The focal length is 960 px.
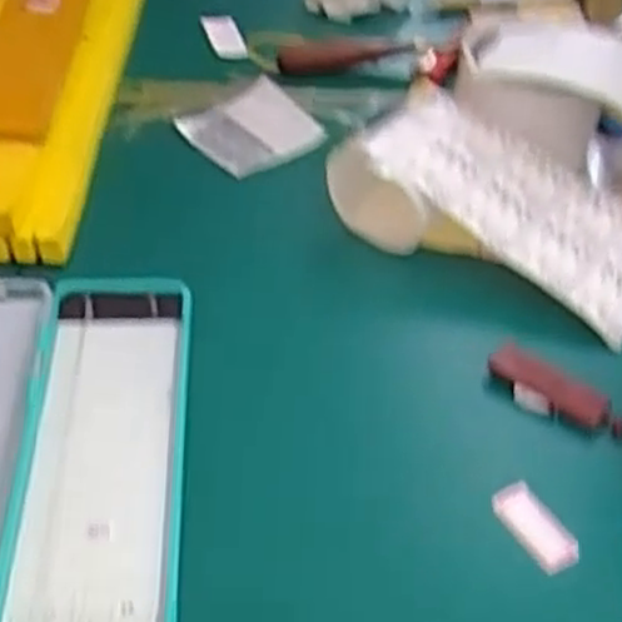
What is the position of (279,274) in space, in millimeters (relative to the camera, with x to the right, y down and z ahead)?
(-15, -17, 497)

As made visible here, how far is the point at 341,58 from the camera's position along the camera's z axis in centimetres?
60.4

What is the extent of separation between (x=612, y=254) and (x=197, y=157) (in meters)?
0.217

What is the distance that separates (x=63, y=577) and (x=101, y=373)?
0.292 feet

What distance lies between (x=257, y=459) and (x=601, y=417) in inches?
8.56

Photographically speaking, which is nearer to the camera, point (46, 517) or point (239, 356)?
point (46, 517)

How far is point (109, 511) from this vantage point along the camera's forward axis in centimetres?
40.5

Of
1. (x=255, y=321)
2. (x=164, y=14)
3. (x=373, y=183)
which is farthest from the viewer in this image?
(x=164, y=14)

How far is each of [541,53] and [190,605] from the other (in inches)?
14.24

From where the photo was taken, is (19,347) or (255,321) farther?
(255,321)

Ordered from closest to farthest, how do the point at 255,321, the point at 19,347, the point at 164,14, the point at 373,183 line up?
1. the point at 19,347
2. the point at 373,183
3. the point at 255,321
4. the point at 164,14

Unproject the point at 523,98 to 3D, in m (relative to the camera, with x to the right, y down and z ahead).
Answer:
(0.115, -0.113, 0.526)

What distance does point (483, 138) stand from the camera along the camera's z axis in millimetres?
478

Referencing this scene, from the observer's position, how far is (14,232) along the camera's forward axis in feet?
1.403

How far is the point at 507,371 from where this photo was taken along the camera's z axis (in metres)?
0.385

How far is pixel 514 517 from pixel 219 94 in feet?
1.048

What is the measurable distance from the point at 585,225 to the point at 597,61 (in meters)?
0.110

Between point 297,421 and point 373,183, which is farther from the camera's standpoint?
point 297,421

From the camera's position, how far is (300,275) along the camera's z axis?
19.38 inches

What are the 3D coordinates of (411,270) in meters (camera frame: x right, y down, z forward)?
(0.049, -0.018, 0.463)

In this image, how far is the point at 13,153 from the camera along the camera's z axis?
459 mm

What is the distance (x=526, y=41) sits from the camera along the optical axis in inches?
20.23

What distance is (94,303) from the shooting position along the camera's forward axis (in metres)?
0.406
